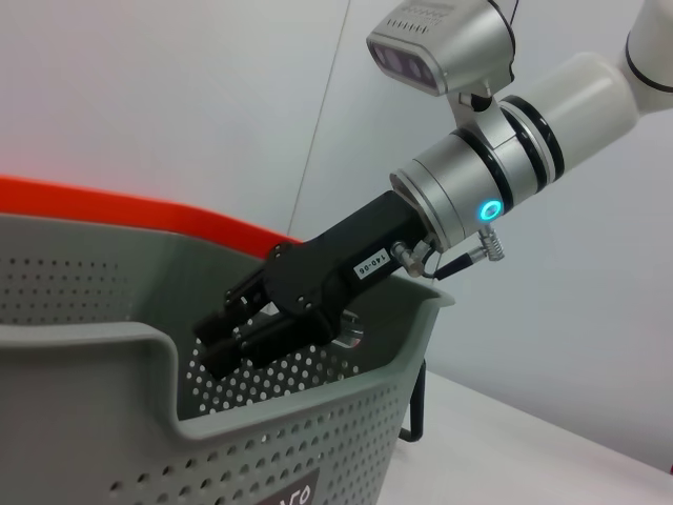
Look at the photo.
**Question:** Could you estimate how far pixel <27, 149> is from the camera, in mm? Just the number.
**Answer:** 423

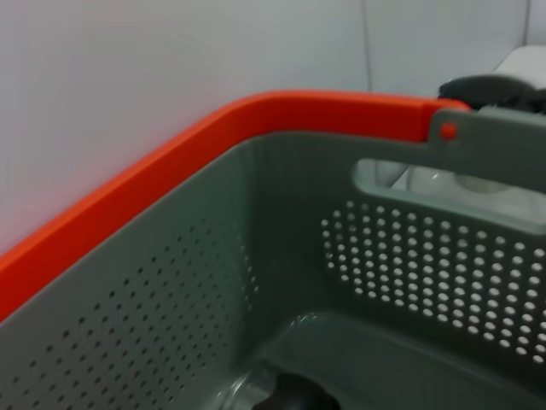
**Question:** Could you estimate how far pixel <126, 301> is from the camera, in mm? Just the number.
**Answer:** 289

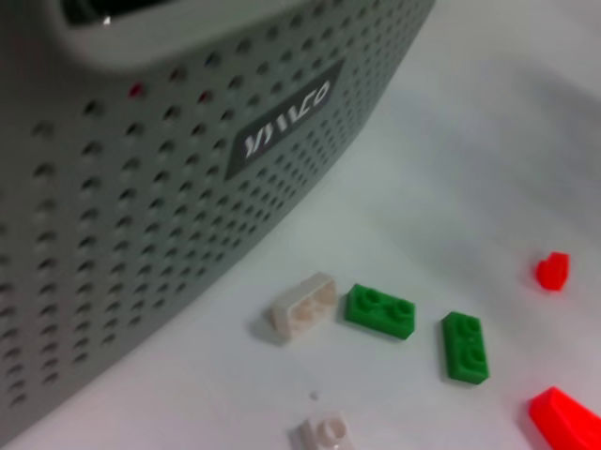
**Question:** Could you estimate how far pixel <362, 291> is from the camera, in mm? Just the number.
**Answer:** 267

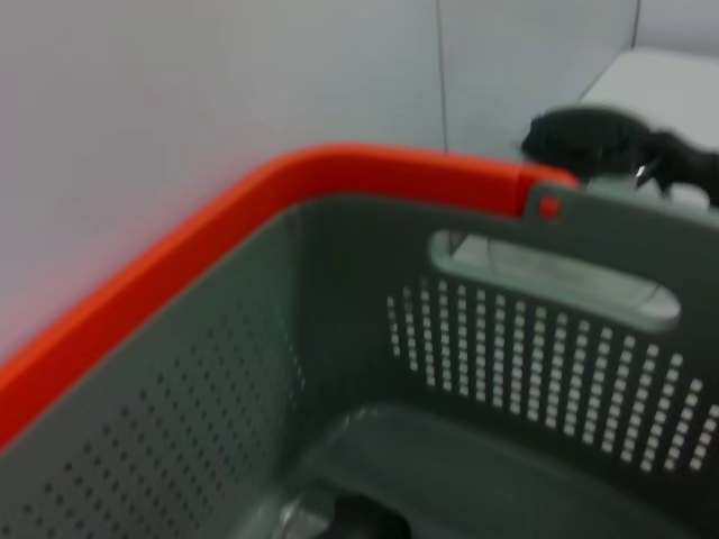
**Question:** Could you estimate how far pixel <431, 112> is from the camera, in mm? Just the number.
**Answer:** 454

